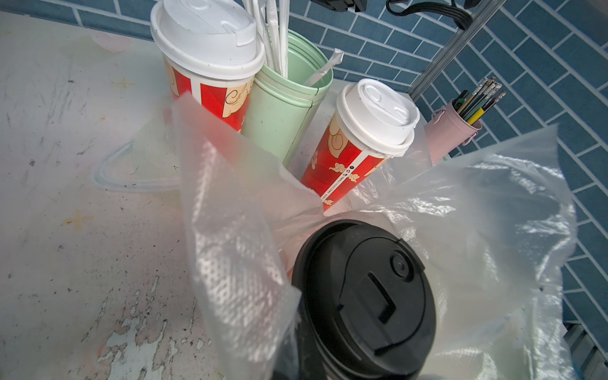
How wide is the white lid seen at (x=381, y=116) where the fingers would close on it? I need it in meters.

About 0.089 meters

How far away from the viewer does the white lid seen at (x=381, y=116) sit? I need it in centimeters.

About 20.3 centimeters

